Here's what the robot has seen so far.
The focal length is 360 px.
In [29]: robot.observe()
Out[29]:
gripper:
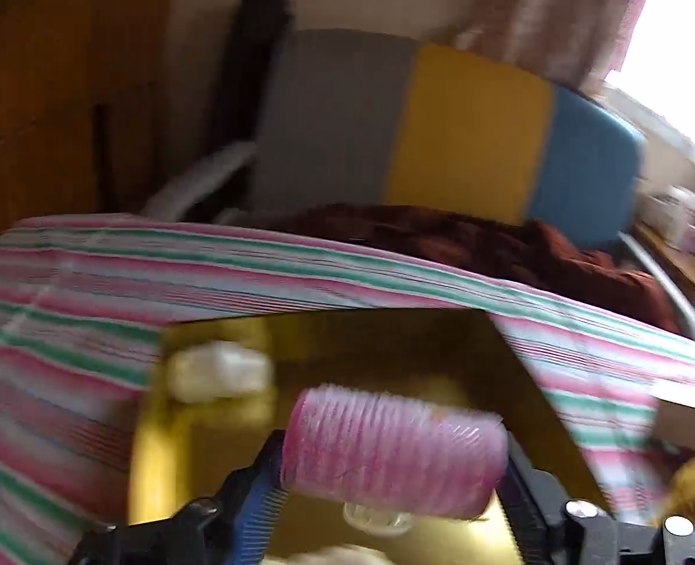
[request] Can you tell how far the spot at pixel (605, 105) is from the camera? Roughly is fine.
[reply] 84 centimetres
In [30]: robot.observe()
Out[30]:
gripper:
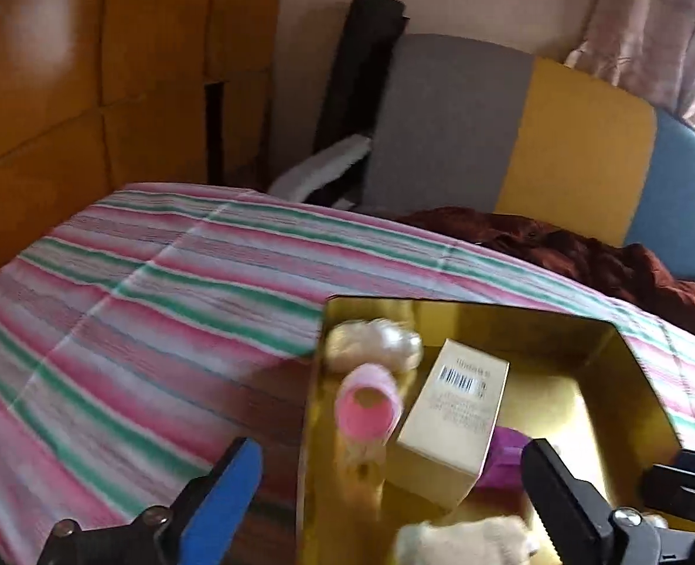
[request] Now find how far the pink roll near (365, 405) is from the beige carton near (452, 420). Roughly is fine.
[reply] 5 centimetres
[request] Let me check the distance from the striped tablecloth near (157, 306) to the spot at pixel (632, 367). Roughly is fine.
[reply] 46 centimetres
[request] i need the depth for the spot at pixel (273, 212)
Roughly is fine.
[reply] 51 centimetres
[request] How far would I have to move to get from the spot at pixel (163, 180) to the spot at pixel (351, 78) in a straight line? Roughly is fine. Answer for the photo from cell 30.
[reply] 61 centimetres
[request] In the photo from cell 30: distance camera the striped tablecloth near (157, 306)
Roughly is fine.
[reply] 34 centimetres
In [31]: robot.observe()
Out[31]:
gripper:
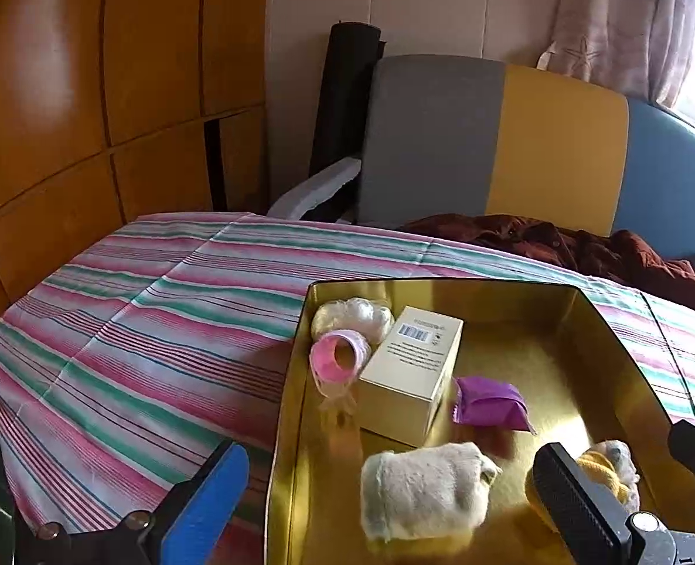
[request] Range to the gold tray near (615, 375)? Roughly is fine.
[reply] 25 centimetres
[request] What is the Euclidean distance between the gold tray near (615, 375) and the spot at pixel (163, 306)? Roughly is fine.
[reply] 49 centimetres
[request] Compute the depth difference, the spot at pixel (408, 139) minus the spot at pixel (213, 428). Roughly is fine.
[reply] 72 centimetres
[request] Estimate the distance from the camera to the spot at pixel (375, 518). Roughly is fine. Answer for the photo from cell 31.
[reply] 16 centimetres
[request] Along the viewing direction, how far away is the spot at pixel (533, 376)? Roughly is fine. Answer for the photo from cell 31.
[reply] 29 centimetres
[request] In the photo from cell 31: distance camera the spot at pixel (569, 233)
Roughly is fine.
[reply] 83 centimetres
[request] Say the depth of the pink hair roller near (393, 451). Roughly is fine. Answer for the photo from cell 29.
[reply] 8 centimetres
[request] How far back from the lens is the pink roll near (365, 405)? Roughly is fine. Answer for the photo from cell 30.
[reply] 18 centimetres
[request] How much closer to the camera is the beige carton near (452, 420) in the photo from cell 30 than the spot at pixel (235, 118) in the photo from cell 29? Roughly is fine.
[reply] 76 centimetres
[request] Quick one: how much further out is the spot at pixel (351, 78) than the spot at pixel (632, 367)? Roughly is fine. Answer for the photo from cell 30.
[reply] 73 centimetres
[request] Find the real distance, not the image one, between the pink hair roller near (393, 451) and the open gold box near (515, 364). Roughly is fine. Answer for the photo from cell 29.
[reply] 22 centimetres
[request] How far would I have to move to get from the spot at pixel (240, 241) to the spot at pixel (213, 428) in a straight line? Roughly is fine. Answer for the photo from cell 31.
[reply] 35 centimetres
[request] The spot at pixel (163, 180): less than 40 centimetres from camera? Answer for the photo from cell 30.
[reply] nope
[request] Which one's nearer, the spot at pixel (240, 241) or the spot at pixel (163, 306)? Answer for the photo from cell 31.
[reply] the spot at pixel (163, 306)
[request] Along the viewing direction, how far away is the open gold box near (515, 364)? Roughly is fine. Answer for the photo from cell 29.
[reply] 26 centimetres
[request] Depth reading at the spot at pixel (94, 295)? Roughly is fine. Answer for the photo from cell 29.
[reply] 33 centimetres
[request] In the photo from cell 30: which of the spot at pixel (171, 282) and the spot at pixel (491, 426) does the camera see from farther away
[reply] the spot at pixel (171, 282)
